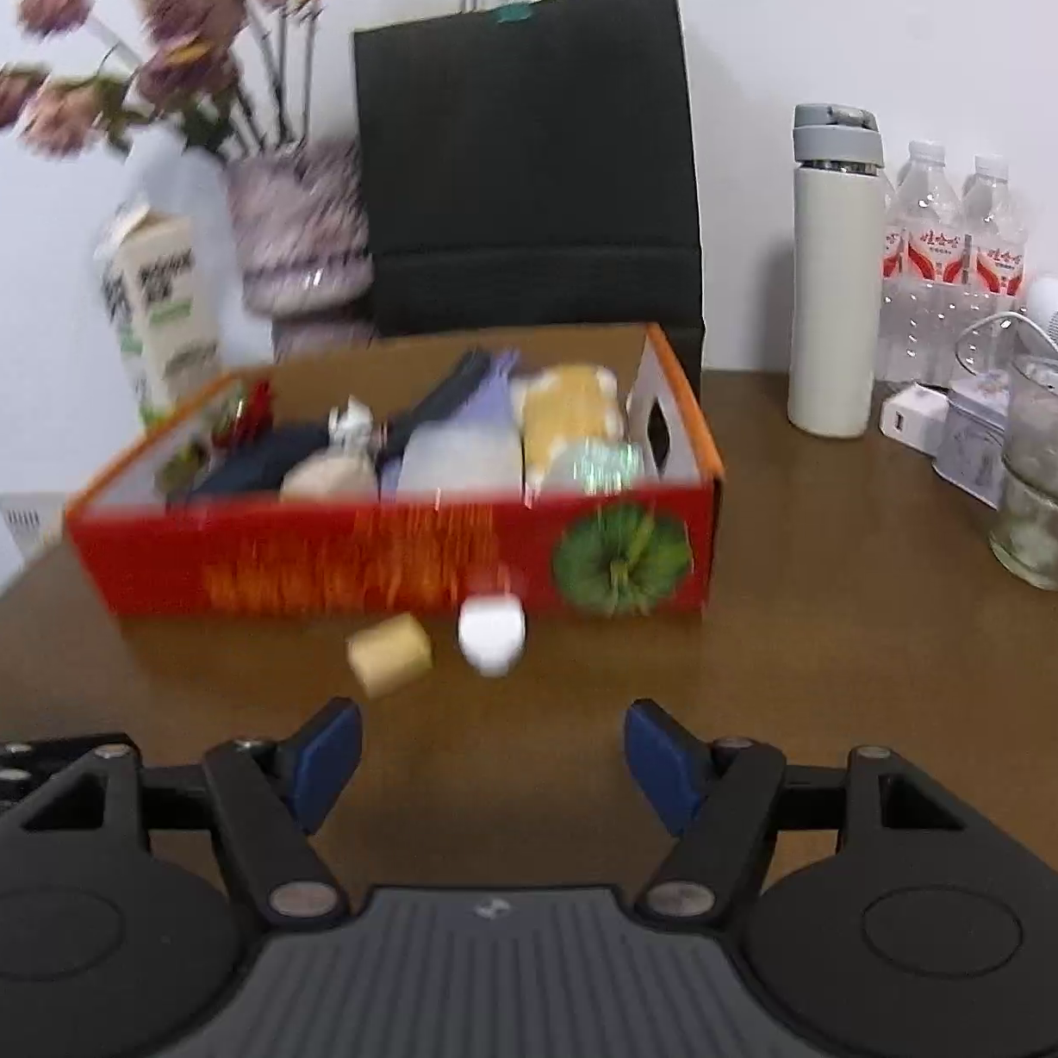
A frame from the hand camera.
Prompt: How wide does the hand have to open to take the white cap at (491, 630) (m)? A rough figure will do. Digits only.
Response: 0.03

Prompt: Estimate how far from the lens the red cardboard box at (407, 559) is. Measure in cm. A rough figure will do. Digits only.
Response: 27

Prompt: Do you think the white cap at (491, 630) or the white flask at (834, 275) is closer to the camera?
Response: white cap

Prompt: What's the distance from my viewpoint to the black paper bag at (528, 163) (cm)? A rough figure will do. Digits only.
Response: 39

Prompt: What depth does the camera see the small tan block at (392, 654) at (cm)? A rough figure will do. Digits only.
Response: 27

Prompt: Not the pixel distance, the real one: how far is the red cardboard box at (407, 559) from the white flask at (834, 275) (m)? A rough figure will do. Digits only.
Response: 0.33

